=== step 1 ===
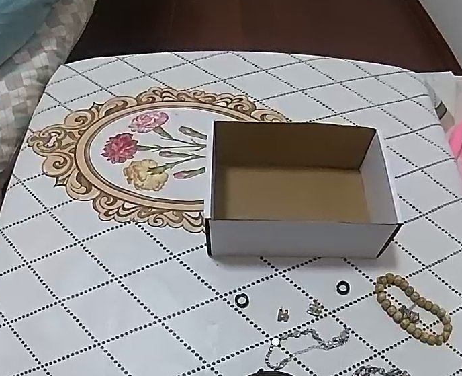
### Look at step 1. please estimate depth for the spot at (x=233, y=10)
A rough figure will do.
about 147 cm

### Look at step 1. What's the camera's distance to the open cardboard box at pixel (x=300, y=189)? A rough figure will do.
about 45 cm

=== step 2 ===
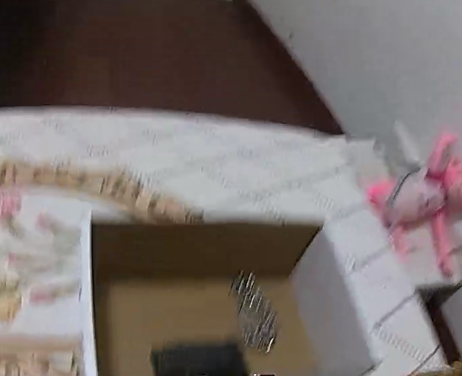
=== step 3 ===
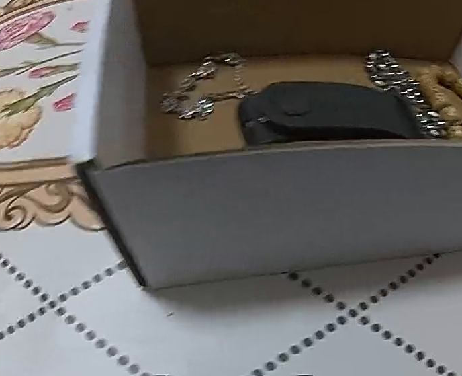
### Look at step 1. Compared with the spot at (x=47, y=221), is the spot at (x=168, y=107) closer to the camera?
no

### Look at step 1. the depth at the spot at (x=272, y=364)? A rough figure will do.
about 34 cm

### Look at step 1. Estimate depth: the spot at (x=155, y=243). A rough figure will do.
about 41 cm

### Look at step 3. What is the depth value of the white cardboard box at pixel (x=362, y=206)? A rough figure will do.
about 10 cm

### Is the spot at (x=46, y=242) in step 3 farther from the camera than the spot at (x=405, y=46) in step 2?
no

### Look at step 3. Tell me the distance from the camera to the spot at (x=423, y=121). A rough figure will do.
about 17 cm

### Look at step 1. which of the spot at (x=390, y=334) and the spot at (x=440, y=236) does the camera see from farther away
the spot at (x=440, y=236)

